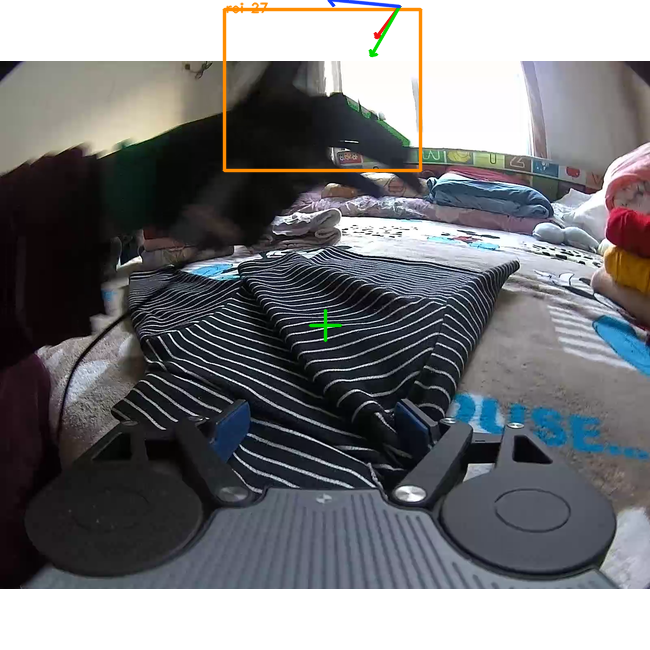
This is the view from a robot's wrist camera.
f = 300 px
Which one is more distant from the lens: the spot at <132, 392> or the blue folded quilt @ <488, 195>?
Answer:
the blue folded quilt @ <488, 195>
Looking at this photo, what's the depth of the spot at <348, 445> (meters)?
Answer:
about 0.125 m
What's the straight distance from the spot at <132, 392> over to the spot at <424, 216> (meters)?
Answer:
about 1.267 m
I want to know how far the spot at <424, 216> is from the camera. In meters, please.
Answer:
about 1.161 m
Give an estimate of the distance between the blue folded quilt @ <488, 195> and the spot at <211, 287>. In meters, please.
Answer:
about 1.211 m
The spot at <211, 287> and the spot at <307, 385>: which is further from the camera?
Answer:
the spot at <211, 287>
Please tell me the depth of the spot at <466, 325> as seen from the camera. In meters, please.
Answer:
about 0.196 m
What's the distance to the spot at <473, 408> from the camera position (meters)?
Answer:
about 0.146 m
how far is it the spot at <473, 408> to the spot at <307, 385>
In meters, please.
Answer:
about 0.093 m
